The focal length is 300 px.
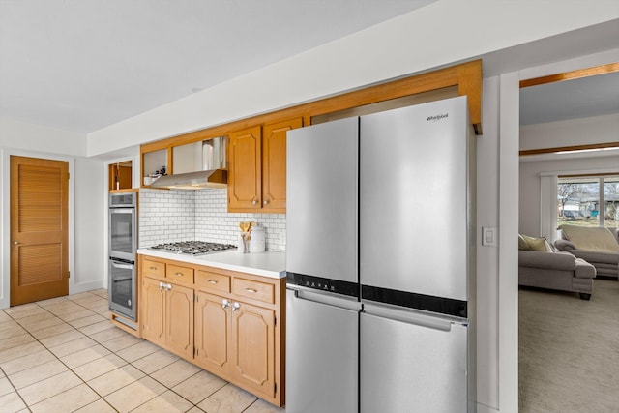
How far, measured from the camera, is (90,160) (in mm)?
4988

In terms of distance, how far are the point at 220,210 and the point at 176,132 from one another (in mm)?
963

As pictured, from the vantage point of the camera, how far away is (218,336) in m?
2.36

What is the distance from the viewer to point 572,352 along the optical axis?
9.43 ft

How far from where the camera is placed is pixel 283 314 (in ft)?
6.54

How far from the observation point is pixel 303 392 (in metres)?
1.77

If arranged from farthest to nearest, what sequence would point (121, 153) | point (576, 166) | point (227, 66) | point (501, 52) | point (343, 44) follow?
point (576, 166) → point (121, 153) → point (227, 66) → point (343, 44) → point (501, 52)

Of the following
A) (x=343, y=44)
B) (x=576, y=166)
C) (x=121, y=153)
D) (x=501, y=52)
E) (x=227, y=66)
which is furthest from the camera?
(x=576, y=166)

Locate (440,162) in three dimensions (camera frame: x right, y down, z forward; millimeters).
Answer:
(585, -194, 1335)

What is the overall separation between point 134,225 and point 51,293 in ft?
8.70

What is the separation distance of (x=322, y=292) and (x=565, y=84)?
3.50m

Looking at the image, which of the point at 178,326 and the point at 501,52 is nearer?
the point at 501,52

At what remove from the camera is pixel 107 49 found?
2.21 meters

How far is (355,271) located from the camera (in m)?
1.57

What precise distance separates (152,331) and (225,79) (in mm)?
2543

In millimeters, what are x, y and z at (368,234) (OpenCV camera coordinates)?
(299, 143, 1529)

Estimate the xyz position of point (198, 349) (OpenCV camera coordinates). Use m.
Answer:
(-0.94, 1.21, 2.53)

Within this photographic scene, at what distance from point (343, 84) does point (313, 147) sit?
1.89 ft

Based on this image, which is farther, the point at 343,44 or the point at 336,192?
the point at 343,44

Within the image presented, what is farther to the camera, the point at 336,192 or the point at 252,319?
the point at 252,319

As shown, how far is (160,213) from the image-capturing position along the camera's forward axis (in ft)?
11.3

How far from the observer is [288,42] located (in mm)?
2092

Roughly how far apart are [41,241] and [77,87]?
282 centimetres
